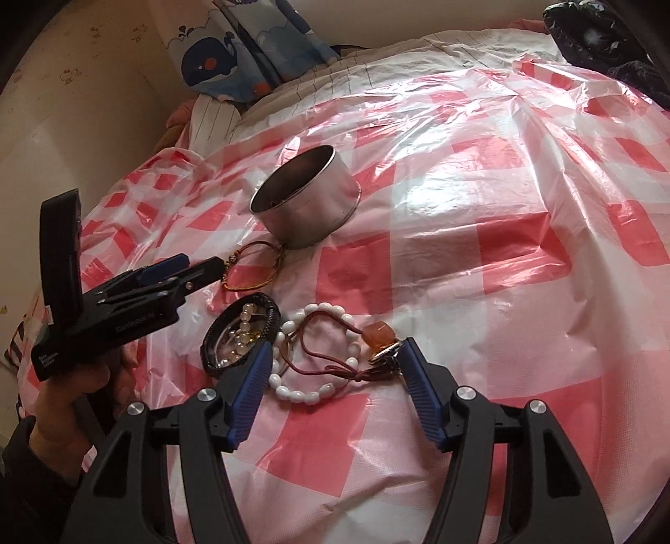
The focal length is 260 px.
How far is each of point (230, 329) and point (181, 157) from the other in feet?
1.999

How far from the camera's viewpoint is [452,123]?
223 mm

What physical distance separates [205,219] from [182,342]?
0.183m

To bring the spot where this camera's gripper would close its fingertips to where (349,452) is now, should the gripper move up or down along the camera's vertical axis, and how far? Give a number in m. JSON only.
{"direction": "down", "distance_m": 0.046}

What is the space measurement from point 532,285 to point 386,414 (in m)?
0.101

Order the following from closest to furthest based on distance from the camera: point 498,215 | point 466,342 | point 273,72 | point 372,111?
point 466,342 < point 498,215 < point 372,111 < point 273,72

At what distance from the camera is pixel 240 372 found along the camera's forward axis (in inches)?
3.60

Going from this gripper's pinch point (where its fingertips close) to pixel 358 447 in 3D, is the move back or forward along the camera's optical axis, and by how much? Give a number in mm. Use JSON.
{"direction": "back", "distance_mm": 25}

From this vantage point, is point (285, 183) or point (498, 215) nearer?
point (498, 215)

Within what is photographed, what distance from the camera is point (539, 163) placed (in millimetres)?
131

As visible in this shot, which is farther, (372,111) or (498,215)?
(372,111)

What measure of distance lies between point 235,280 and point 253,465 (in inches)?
6.55

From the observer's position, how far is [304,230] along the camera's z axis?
214 mm

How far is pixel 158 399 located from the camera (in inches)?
6.77

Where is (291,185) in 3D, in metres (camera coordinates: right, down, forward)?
(-0.051, -0.106, 0.273)

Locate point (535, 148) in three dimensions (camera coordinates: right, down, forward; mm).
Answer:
(158, -105, 138)

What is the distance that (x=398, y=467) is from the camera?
0.294 ft

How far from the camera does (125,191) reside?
0.440 m

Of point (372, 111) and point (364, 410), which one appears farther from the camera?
point (372, 111)

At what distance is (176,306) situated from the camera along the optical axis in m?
0.134

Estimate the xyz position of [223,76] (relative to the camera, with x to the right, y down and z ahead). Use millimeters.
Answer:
(-422, -761, 667)

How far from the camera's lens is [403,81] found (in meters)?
0.392

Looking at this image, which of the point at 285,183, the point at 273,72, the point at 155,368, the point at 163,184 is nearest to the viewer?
the point at 155,368

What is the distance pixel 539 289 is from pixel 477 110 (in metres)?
0.242

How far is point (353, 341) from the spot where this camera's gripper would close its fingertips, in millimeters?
23

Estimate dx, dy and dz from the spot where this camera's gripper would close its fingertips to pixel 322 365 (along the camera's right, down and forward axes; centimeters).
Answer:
(-1.0, 1.5, 2.1)

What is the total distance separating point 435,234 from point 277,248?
0.496 feet
